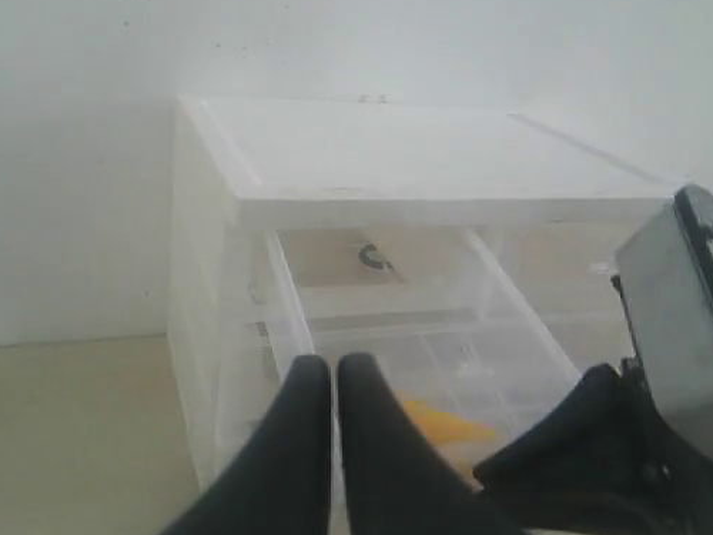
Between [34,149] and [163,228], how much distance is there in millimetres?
124

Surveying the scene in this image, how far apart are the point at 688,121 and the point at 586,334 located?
36.7 cm

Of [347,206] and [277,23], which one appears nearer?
[347,206]

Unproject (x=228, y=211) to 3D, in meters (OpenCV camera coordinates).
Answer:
(-0.072, -0.032, 0.394)

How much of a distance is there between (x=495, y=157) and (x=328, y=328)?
7.25 inches

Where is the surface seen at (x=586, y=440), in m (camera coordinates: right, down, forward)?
(0.078, 0.058, 0.246)

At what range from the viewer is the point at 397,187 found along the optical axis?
0.430 meters

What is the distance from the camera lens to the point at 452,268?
0.470 meters

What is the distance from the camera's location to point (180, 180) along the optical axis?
55.6 cm

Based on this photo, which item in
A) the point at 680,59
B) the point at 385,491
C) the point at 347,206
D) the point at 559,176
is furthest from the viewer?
the point at 680,59

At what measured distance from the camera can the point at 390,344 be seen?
18.61 inches

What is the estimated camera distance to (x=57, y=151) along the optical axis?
1.836ft

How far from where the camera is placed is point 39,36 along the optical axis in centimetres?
51.9

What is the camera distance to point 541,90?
0.688m

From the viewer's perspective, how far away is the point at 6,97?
1.737 feet

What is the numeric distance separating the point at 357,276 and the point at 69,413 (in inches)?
10.52

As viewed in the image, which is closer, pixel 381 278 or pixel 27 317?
pixel 381 278
